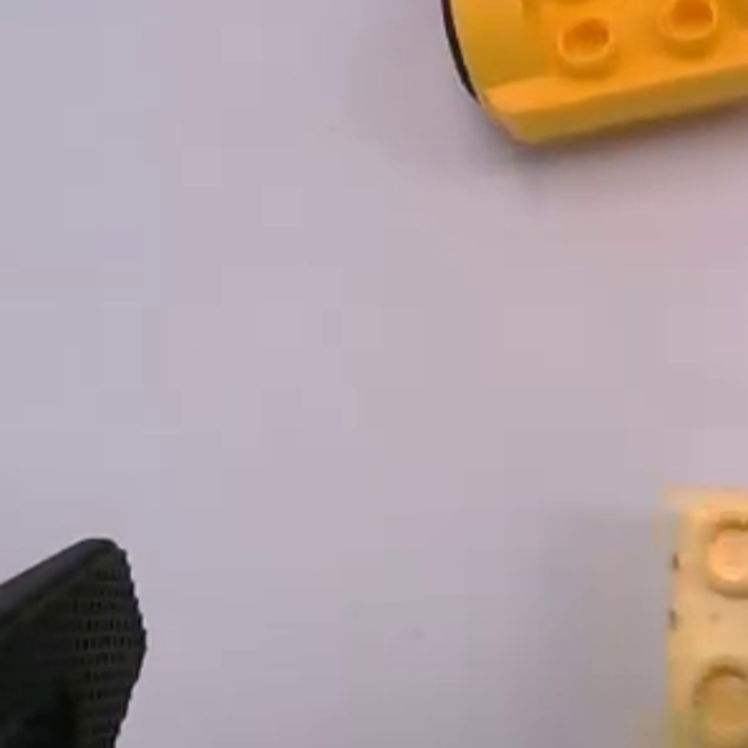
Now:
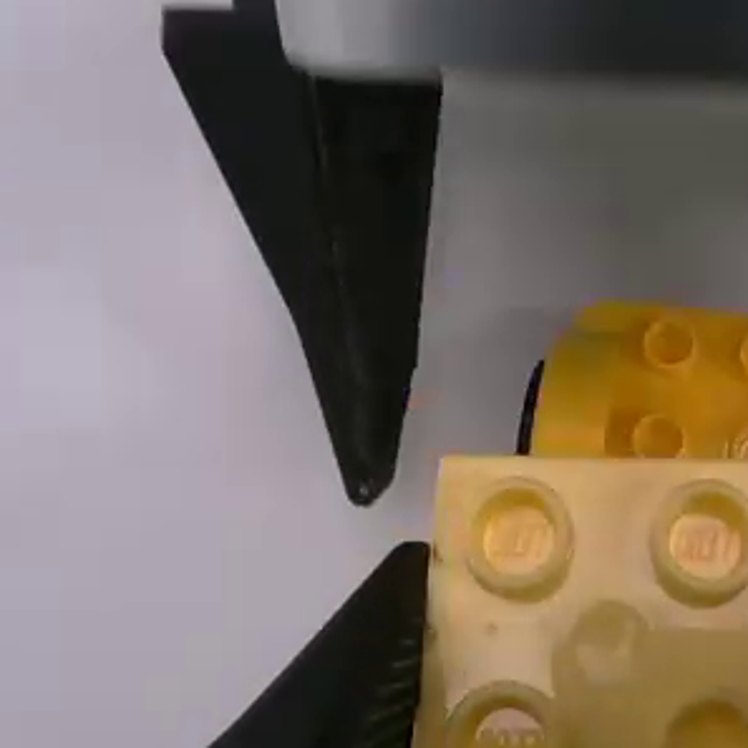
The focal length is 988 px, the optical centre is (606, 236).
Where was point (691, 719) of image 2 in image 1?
moved
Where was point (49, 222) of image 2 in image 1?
out of view
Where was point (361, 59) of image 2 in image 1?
moved
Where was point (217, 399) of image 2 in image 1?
out of view
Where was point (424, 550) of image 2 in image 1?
on the gripper
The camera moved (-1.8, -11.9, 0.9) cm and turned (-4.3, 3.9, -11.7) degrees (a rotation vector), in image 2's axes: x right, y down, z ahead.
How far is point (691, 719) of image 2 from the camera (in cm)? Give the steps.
In image 1: it moved, so can't triangulate
Depth ≈ 7.9 cm
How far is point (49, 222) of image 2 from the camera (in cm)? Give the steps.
In image 1: out of view, so can't triangulate
Depth ≈ 20.5 cm
